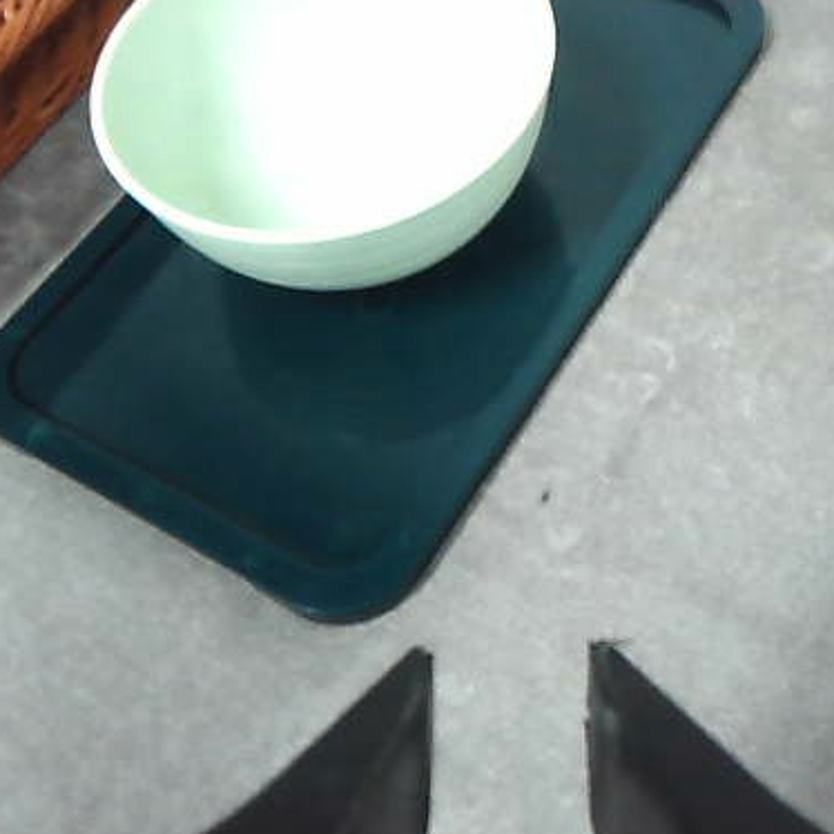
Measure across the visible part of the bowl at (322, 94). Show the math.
True span ≈ 12.6 cm
Edge pixels: (92, 97), (545, 97)
Apparent span = 545 - 92 = 453 px
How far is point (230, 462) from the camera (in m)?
0.30
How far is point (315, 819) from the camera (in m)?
0.08
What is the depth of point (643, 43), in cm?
35.9
